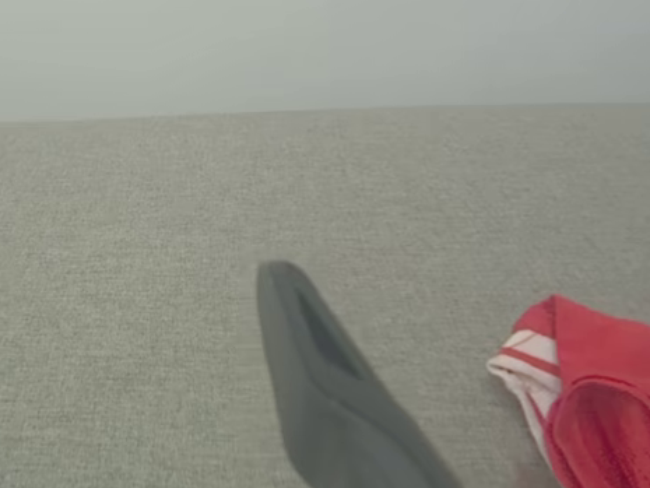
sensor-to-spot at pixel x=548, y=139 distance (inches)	17.5
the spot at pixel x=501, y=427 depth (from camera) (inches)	9.8
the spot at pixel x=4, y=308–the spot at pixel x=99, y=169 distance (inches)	5.4
